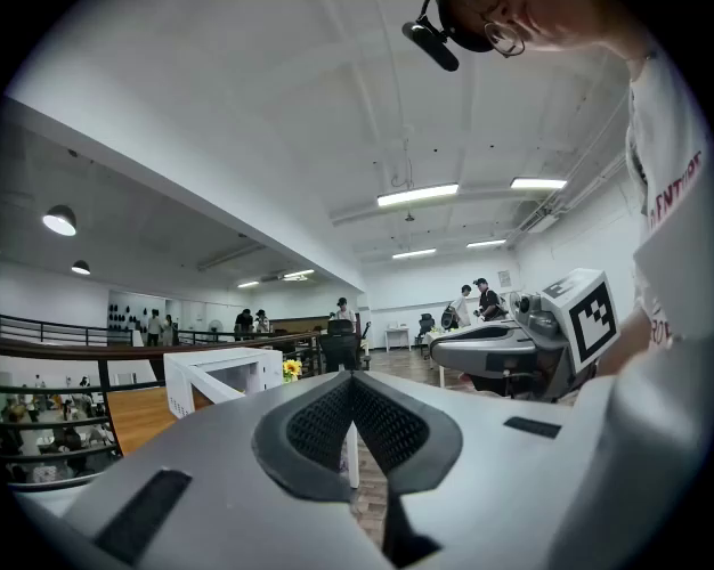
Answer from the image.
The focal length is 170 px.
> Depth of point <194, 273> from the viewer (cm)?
406.4 cm.
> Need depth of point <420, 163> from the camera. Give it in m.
2.508 m.
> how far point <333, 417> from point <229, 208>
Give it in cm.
183.4 cm.
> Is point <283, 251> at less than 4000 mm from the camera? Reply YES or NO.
YES.
